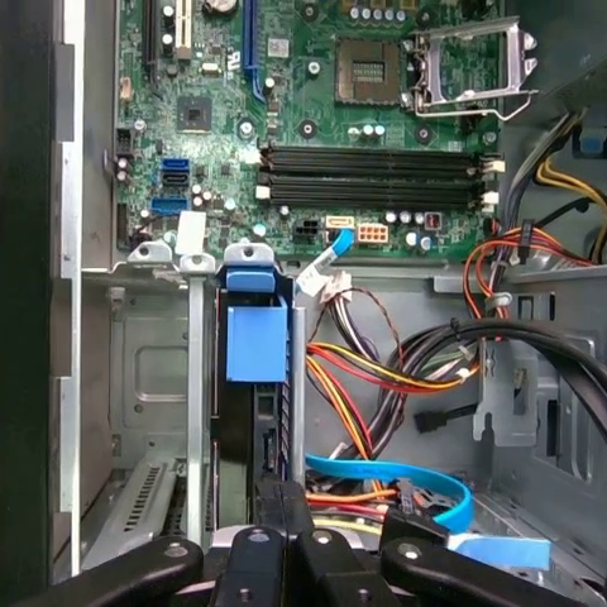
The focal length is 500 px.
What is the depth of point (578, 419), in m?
0.315
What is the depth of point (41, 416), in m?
0.156
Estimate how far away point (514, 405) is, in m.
0.282
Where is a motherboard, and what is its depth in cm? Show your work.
Pixel: (268, 120)
Edge pixels: (118, 127), (497, 130)
Size in the image = √((497 - 118)² + (130 - 127)²) = 379 px
Physical size ≈ 24.2 cm
Depth = focal length · physical size / size in the image = 500 · 24.2 / 379 = 31.9 cm
